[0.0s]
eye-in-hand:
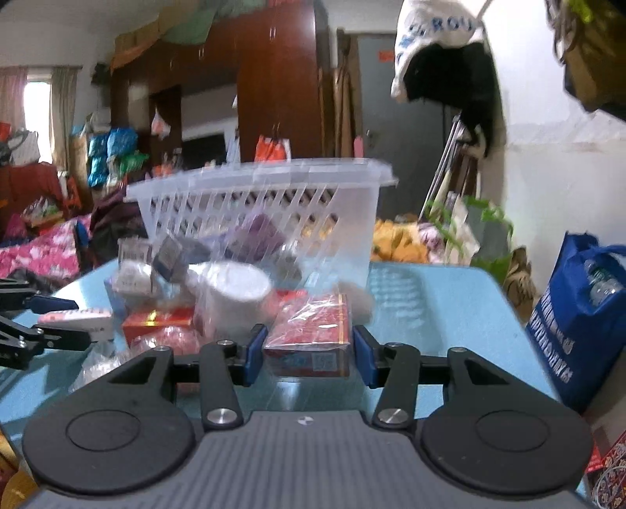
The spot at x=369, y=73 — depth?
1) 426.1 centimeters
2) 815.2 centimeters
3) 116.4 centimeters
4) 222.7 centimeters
4)
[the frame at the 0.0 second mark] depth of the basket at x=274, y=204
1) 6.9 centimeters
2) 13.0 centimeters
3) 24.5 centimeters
3)
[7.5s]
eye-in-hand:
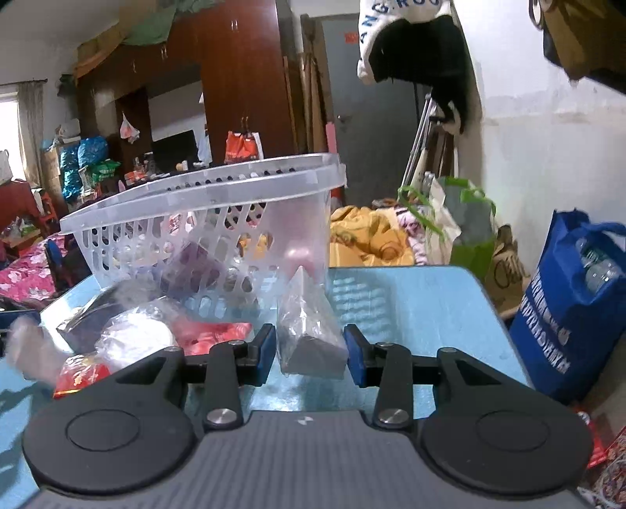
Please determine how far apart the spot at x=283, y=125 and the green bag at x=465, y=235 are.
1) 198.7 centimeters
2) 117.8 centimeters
1)
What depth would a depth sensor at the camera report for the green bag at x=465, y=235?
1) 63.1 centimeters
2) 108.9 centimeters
1)
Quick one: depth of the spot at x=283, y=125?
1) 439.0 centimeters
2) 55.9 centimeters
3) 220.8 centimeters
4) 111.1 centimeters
3)
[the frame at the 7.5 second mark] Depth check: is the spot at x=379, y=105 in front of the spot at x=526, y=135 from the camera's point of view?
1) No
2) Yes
1)
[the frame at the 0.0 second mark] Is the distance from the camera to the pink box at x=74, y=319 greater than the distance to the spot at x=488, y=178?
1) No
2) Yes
1)
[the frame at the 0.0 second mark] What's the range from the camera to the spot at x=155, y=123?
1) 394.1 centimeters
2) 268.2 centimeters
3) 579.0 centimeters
2)
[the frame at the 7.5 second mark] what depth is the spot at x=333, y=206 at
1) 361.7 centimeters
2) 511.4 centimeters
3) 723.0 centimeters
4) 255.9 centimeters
4)
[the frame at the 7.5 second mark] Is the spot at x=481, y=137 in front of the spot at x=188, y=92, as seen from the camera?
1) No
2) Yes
2)
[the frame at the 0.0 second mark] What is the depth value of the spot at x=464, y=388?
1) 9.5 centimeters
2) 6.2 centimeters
2)
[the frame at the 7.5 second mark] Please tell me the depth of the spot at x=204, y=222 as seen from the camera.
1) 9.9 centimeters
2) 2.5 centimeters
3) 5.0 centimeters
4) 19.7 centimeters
4)
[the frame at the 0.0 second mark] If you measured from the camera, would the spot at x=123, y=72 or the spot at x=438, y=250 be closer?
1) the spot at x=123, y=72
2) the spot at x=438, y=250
2)
